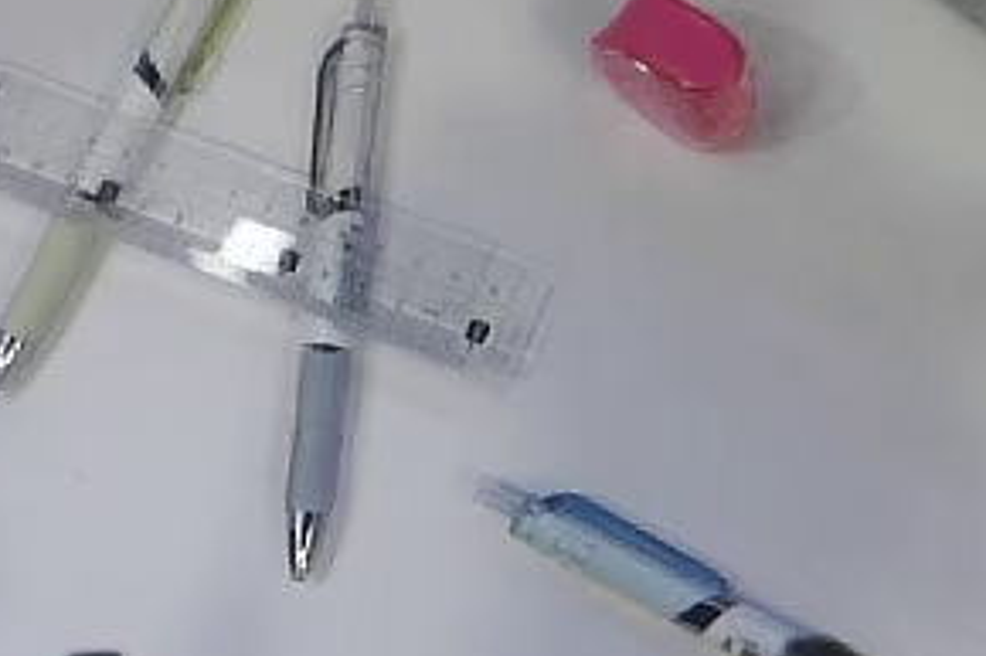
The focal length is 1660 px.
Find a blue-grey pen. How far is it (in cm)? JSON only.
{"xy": [586, 535], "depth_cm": 37.7}
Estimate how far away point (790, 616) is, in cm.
37.4
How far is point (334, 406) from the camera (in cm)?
39.5
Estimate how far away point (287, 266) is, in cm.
40.5
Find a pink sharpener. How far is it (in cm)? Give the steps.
Location: (668, 52)
Endpoints: (617, 19), (750, 119)
Span in pixels = √((750 - 617)² + (119 - 19)²) = 166 px
Actual span ≈ 3.8 cm
Depth = focal length · actual span / span in pixels = 1660 · 3.8 / 166 = 38.0 cm
